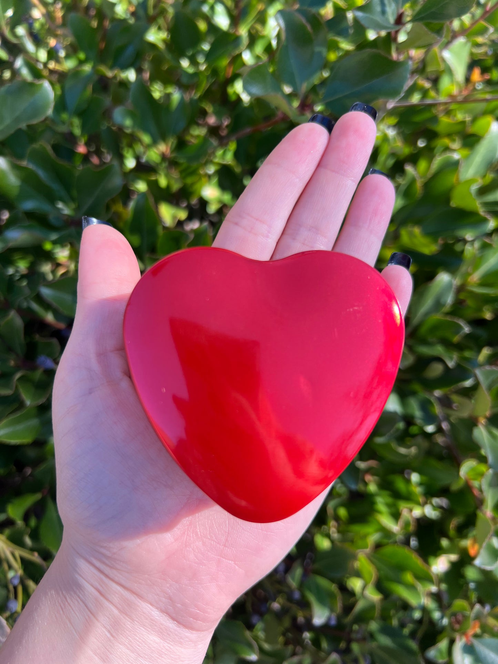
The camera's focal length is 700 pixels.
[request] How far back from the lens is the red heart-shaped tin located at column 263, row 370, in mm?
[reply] 238 mm
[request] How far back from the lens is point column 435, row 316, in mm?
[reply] 300 mm
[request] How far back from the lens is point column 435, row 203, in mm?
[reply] 307 mm
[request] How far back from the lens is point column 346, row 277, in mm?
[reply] 245 mm
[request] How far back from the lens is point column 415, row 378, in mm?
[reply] 320 mm
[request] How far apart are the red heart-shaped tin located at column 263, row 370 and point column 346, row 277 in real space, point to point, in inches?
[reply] 1.7 in
